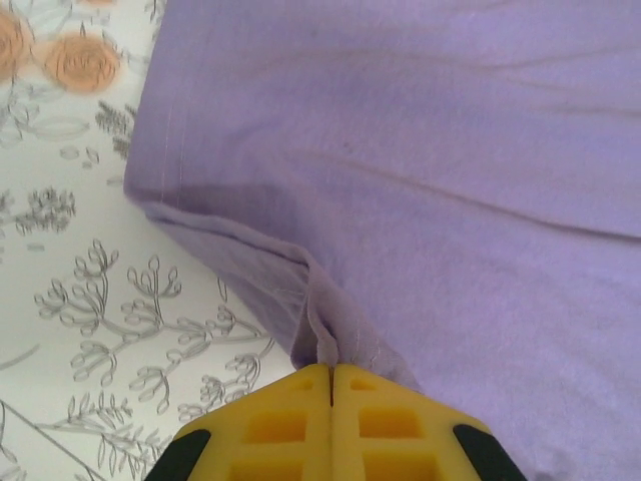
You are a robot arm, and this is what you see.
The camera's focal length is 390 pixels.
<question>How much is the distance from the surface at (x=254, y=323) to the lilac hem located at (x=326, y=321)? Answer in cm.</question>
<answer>5.3 cm</answer>
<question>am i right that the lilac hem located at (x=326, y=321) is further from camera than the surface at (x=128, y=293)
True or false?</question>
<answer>false</answer>
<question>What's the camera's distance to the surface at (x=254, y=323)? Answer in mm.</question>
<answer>162 mm</answer>
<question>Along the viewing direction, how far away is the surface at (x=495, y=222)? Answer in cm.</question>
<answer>18.8 cm</answer>
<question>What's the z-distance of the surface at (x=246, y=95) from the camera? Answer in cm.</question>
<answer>17.4 cm</answer>
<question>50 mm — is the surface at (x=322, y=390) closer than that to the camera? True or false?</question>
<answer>false</answer>
